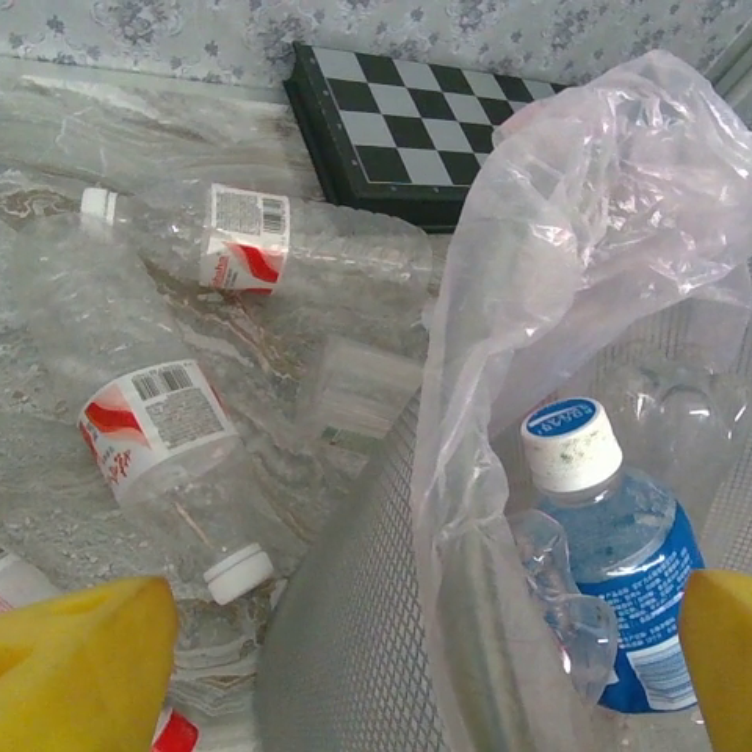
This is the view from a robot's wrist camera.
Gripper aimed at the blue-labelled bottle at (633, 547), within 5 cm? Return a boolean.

False

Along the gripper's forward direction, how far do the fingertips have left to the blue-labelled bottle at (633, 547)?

Roughly 89 mm.

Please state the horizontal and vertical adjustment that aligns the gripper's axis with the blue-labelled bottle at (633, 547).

69 mm right, 65 mm down.

